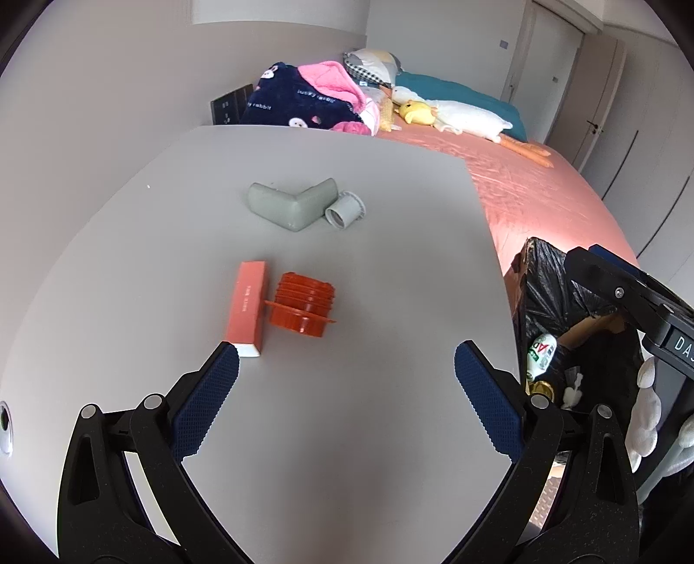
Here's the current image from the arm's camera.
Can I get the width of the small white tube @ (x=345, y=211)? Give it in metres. about 0.026 metres
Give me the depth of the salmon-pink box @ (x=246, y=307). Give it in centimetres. about 16.1 centimetres
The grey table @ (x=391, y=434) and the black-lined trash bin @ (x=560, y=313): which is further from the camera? the black-lined trash bin
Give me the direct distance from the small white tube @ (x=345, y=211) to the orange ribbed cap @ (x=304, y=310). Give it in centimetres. about 11.0 centimetres
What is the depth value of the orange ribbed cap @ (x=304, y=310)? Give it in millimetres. about 150 millimetres
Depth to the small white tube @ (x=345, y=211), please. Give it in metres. about 0.227 metres
